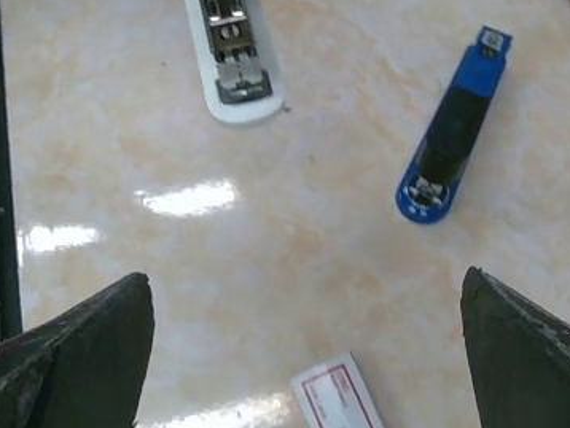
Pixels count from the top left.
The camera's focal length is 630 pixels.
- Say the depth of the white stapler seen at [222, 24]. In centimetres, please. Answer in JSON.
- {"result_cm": 21.0}
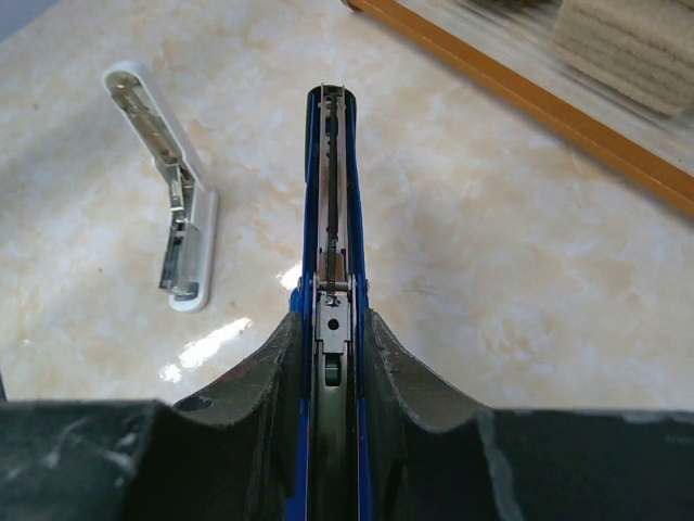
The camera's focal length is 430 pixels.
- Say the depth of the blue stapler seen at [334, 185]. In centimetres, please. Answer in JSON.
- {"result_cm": 17.5}
